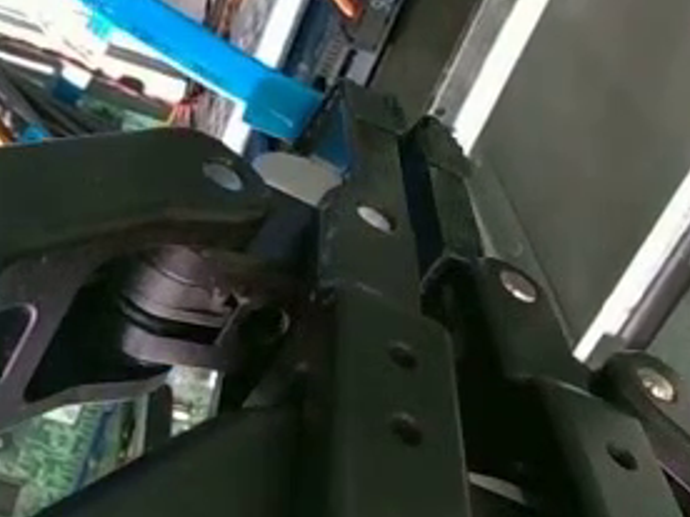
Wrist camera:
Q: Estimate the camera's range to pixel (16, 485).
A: 40.8 cm
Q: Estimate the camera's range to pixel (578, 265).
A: 25.1 cm
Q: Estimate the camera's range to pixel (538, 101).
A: 30.6 cm
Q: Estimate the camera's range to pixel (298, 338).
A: 9.8 cm
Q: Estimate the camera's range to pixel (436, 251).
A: 12.8 cm
